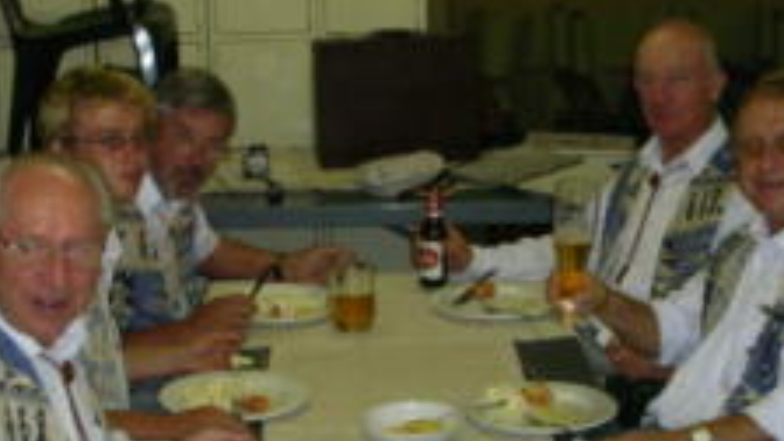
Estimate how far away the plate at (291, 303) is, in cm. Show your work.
Opposite edges: (253, 305), (329, 305)
True size ≈ 15.3 cm
Apparent size = 329 − 253 = 76 px
Focal length ≈ 1770 px
Depth = focal length × true size / apparent size = 1770 × 15.3 / 76 = 356.3 cm
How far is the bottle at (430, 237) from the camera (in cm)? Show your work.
Opposite edges: (432, 187), (431, 289)
True size ≈ 21.7 cm
Apparent size = √((432 − 431)² + (289 − 187)²) = 102 px
Depth = focal length × true size / apparent size = 1770 × 21.7 / 102 = 376.6 cm
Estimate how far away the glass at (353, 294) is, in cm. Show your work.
Opposite edges: (353, 263), (353, 333)
True size ≈ 13.7 cm
Apparent size = 333 − 263 = 70 px
Depth = focal length × true size / apparent size = 1770 × 13.7 / 70 = 346.4 cm
